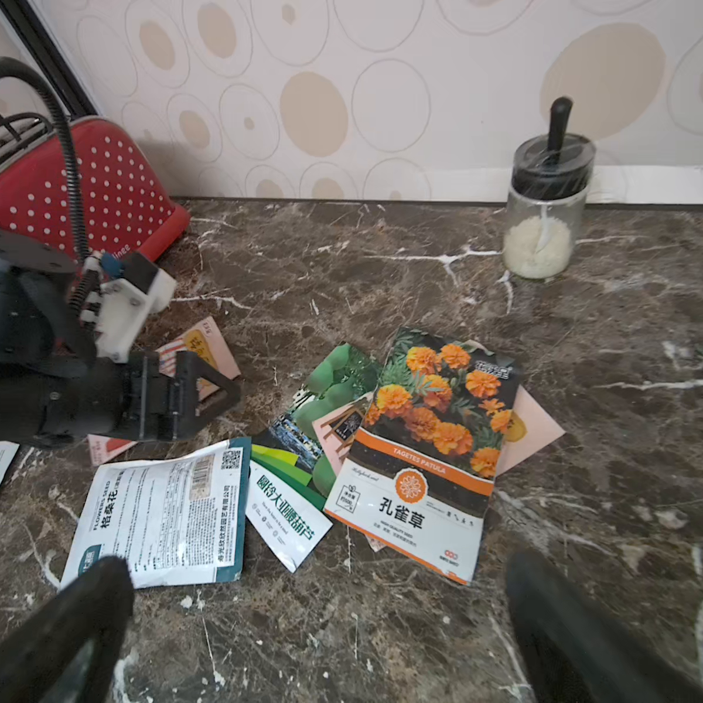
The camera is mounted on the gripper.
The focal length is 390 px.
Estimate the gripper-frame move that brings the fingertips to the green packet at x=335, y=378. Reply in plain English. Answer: The TCP reaches the green packet at x=335, y=378 after a tool-frame translation of 1.6 centimetres to the right, 10.8 centimetres down and 27.2 centimetres forward.
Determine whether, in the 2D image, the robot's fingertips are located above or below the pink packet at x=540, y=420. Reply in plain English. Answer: The robot's fingertips appear below the pink packet at x=540, y=420 in the 2D image.
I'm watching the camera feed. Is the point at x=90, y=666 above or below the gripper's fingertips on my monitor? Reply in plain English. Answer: The point at x=90, y=666 appears below the gripper's fingertips in the picture.
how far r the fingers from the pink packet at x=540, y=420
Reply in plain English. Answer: The separation between the fingertips and the pink packet at x=540, y=420 measures 28.3 centimetres.
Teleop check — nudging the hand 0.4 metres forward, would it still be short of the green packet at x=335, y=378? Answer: no
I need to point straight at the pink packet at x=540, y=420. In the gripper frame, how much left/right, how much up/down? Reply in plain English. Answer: In the gripper frame, pointing the fingers straight at the pink packet at x=540, y=420 calls for a shift of 17.7 centimetres to the right and 10.0 centimetres down.
